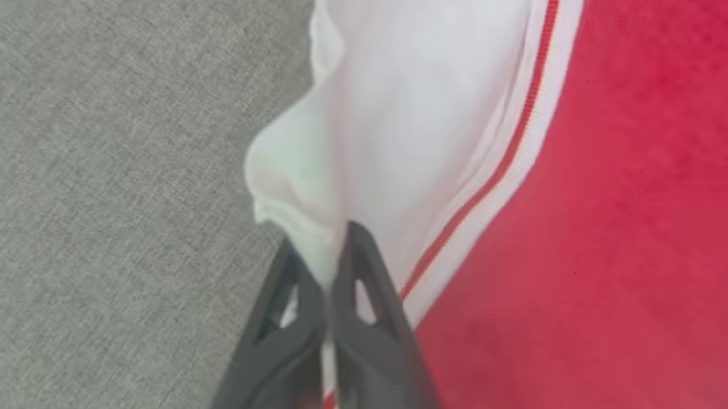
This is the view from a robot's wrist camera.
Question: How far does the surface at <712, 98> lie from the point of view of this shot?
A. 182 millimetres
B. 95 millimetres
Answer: A

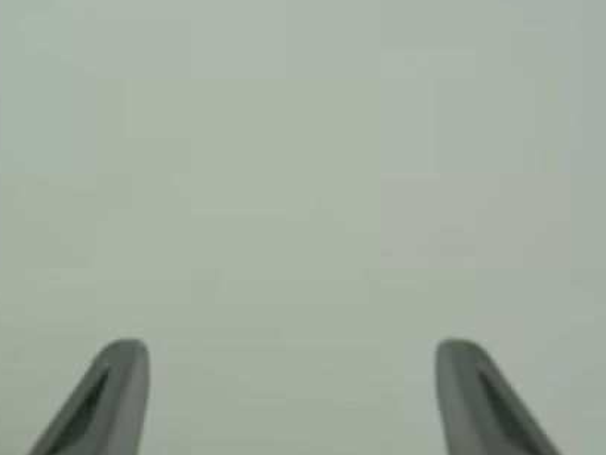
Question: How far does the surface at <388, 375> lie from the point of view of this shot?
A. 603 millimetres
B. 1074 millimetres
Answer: A

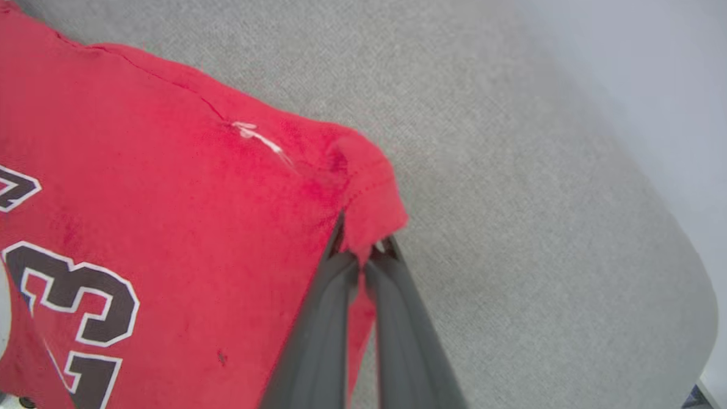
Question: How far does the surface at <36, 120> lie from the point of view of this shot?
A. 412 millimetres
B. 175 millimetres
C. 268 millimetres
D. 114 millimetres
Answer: B

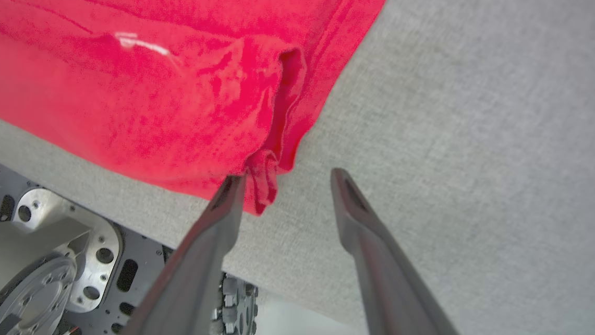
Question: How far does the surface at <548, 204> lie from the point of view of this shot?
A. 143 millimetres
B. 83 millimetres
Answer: A

